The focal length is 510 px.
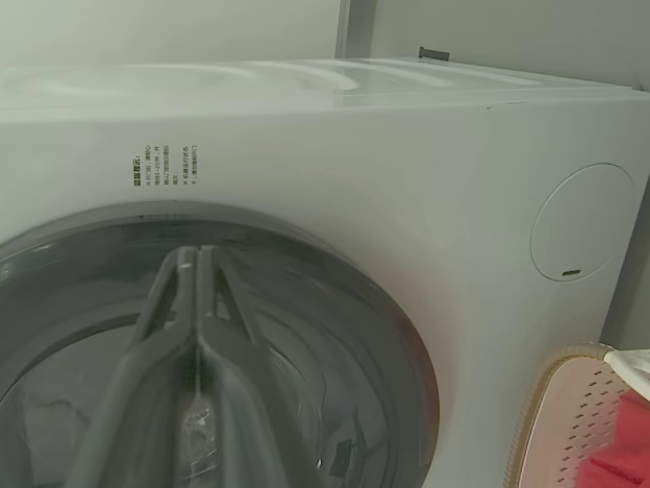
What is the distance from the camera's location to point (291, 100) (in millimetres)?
418

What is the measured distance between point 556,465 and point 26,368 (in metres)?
0.488

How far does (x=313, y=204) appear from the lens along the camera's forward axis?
0.416 metres

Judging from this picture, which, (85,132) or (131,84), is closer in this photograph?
(85,132)

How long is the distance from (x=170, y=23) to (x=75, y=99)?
555 millimetres

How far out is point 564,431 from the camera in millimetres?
510

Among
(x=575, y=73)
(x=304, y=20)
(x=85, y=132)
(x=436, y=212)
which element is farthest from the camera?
(x=304, y=20)

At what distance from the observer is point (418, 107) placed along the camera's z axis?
1.384ft

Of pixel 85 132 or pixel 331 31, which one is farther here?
pixel 331 31

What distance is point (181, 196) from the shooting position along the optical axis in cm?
37.7

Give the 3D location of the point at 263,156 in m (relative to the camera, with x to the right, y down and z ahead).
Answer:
(-0.047, -0.066, 0.389)

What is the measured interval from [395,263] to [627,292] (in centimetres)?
27.1

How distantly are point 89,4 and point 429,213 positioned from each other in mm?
713

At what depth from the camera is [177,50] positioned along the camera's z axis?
35.23 inches

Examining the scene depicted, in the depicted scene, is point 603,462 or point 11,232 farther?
point 603,462

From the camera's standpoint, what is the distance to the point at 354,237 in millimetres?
437

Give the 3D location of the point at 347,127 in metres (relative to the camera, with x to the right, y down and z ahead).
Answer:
(0.016, -0.089, 0.406)

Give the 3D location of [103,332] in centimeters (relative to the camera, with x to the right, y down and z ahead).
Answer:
(-17.6, 7.1, 38.6)

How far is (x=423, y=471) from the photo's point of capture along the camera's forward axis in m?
0.507

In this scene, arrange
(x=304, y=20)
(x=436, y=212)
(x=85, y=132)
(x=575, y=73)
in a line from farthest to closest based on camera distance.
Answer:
(x=304, y=20) → (x=575, y=73) → (x=436, y=212) → (x=85, y=132)

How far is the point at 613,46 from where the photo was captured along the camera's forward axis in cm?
58.0

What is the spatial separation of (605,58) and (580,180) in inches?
7.02

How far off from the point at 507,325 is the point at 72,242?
0.400 m
